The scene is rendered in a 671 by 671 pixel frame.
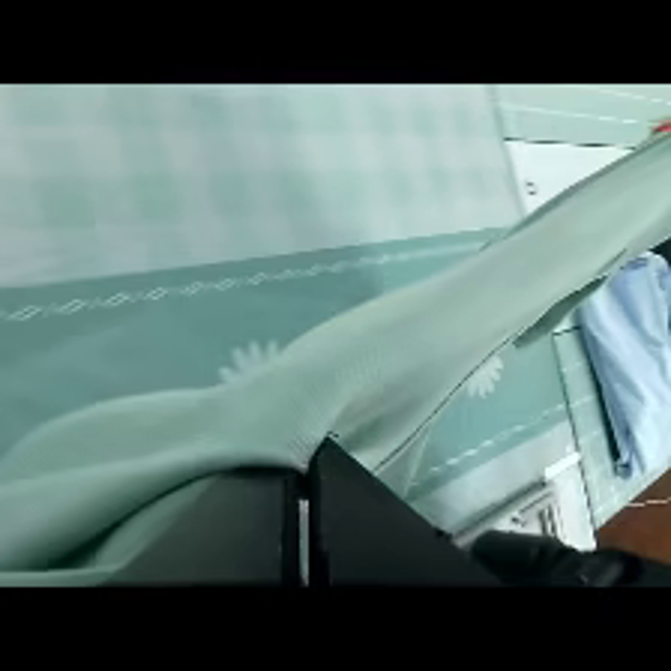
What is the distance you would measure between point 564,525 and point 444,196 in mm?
429

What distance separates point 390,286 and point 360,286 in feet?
0.152

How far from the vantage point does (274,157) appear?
0.657 metres

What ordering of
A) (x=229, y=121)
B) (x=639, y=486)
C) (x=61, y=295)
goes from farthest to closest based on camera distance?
1. (x=639, y=486)
2. (x=229, y=121)
3. (x=61, y=295)

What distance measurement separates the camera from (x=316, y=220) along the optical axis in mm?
679

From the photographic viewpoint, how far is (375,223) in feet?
2.418

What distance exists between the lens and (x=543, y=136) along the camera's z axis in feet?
3.323

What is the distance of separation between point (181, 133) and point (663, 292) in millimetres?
752

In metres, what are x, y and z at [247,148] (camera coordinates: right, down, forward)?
(-0.058, -0.176, 0.637)

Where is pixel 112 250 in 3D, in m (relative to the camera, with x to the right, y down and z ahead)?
(-0.148, -0.072, 0.530)

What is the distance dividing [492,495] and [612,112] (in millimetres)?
737

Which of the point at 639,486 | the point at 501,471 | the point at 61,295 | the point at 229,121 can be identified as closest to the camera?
the point at 61,295

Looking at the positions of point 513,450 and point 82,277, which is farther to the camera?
point 513,450

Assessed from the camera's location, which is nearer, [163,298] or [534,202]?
[163,298]

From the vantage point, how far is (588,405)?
974mm

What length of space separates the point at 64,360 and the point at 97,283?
63 millimetres

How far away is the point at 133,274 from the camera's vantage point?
539 mm

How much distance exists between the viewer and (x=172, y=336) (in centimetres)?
55.2

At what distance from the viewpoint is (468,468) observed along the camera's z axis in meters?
0.775

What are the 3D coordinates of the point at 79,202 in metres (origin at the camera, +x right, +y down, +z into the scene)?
(-0.169, -0.105, 0.520)

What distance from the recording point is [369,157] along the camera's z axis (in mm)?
748

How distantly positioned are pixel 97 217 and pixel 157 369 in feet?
0.395

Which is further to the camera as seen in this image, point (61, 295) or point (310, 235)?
point (310, 235)
